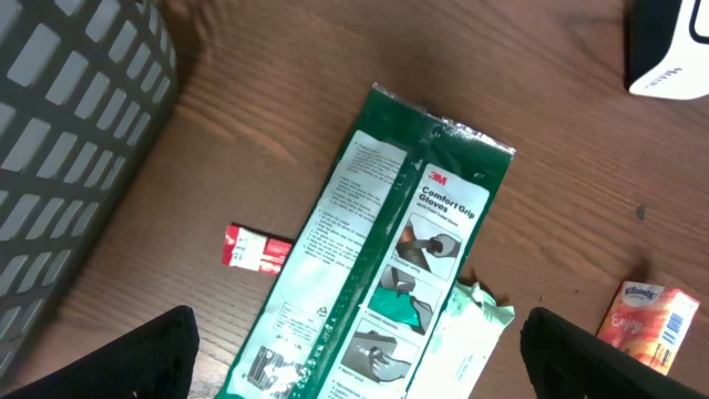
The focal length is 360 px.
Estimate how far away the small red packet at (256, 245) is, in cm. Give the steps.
Real size ≈ 3.4 cm
Endpoints: (249, 270), (261, 231)
Size in the image = √((261 - 249)² + (270 - 231)²) = 41 px
Distance = focal length × real size / size in the image = 360 × 3.4 / 41 = 29.9 cm
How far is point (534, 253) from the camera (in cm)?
34.1
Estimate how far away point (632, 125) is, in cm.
37.1
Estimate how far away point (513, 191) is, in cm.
34.6
